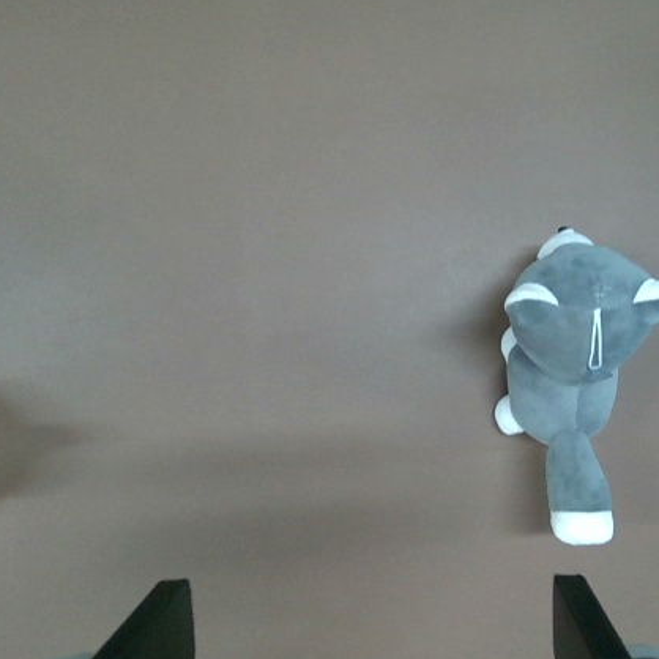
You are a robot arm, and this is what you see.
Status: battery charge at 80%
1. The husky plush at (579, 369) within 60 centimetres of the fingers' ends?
Yes
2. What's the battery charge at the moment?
80%
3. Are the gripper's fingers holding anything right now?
No, there is nothing between the gripper's fingers.
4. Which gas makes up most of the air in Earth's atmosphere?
Nitrogen
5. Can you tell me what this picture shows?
A grey and white plush animal lies on a plain greyish-brown surface, with two dark gripper fingertips at the bottom edge.
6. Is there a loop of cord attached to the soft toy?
Yes, a white one.
